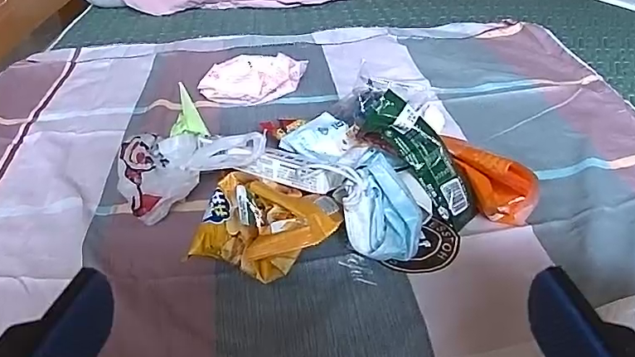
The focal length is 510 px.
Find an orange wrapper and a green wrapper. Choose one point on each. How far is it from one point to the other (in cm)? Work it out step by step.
Orange wrapper: pixel (497, 178), depth ≈ 43.3 cm
Green wrapper: pixel (423, 161), depth ≈ 43.6 cm
Offset in the image plane ≈ 7.1 cm
Depth offset = 43.6 − 43.3 = 0.3 cm
Total distance = √(offset in the image plane² + depth offset²) = √(7.1² + 0.3²) = 7.1 cm
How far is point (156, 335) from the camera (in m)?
0.343
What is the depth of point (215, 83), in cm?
63.9
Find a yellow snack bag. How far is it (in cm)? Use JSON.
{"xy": [257, 232], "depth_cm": 39.7}
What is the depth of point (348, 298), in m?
0.378
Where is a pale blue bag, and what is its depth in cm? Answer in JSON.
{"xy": [381, 211], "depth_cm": 40.3}
